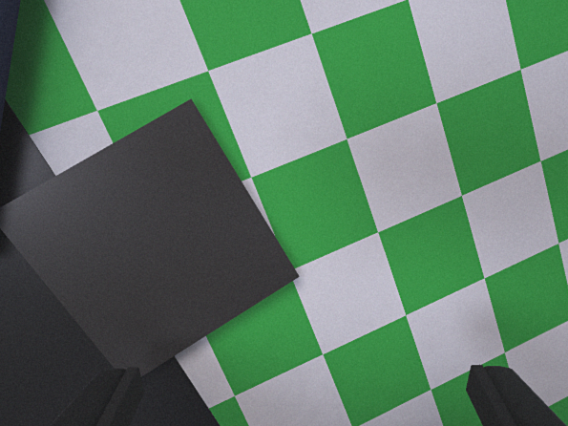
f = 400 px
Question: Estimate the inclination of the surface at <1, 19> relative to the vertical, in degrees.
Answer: 0

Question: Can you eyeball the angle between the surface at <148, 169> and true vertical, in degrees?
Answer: 90

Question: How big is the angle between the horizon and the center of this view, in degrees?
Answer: 77

